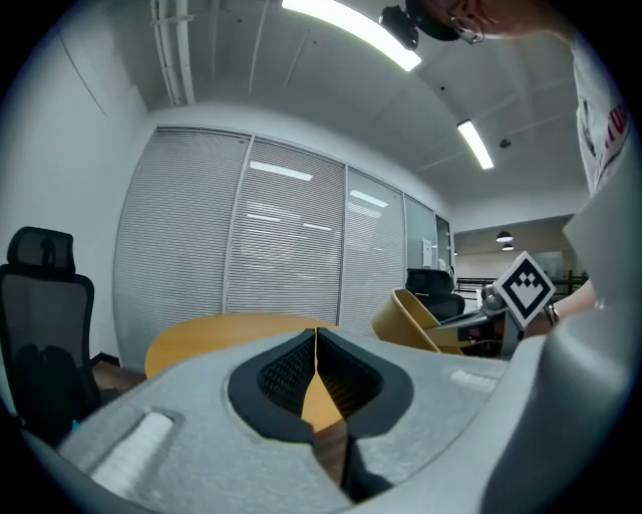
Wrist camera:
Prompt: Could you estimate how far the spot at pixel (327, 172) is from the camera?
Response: Approximately 5.2 feet

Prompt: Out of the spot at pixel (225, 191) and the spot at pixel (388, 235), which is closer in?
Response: The spot at pixel (225, 191)

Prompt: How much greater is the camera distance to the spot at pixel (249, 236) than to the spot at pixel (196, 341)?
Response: Approximately 2.3 feet

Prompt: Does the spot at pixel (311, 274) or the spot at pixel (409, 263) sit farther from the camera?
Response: The spot at pixel (409, 263)

